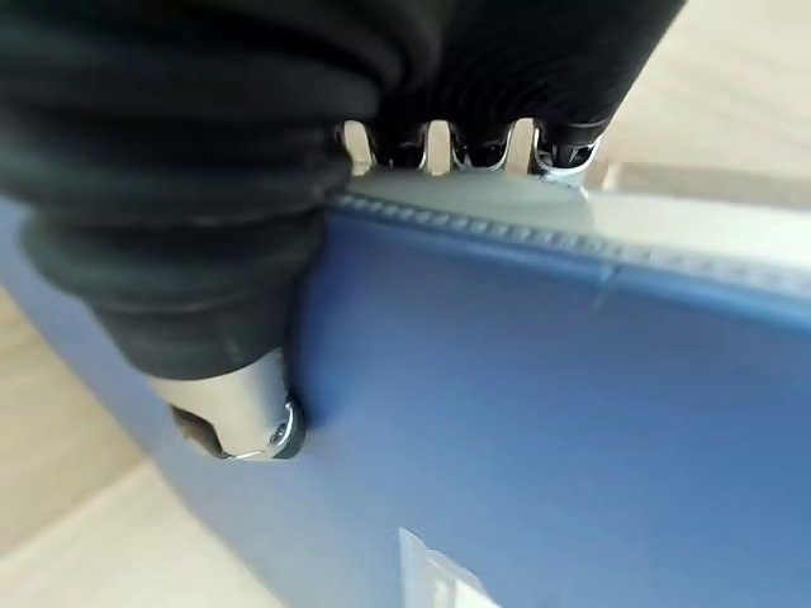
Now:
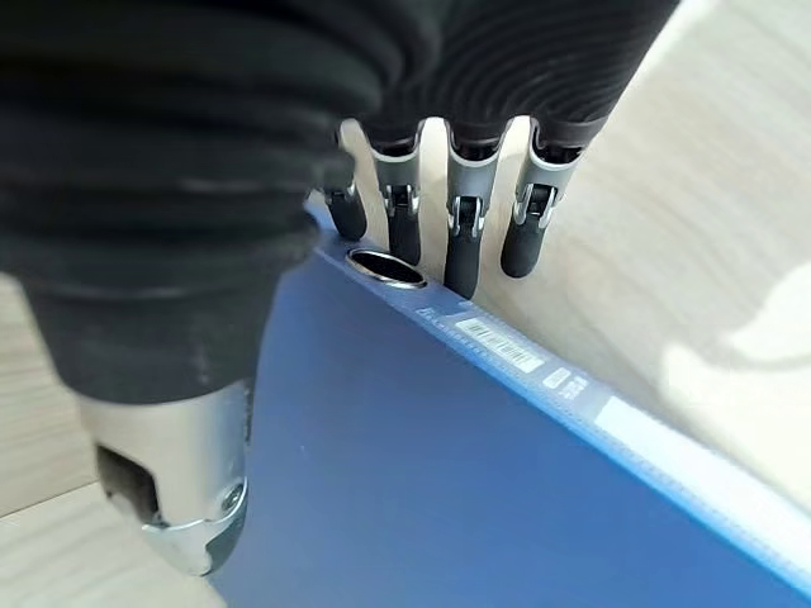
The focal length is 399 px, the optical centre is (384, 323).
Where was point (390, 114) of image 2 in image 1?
on the gripper
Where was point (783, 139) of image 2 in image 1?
out of view
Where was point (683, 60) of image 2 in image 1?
out of view
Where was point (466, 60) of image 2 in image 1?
on the gripper
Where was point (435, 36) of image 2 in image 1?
on the gripper
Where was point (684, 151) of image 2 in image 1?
out of view
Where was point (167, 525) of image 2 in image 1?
on the gripper
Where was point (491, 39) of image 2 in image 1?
on the gripper
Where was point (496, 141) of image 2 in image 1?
on the gripper
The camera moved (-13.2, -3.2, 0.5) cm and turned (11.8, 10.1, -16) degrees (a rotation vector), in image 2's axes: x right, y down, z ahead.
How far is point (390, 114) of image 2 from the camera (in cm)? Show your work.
Same point in image 1: it moves with the camera, so can't triangulate
Depth ~ 8.5 cm
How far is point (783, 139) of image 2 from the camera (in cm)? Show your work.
Same point in image 1: out of view, so can't triangulate
Depth ~ 13.0 cm
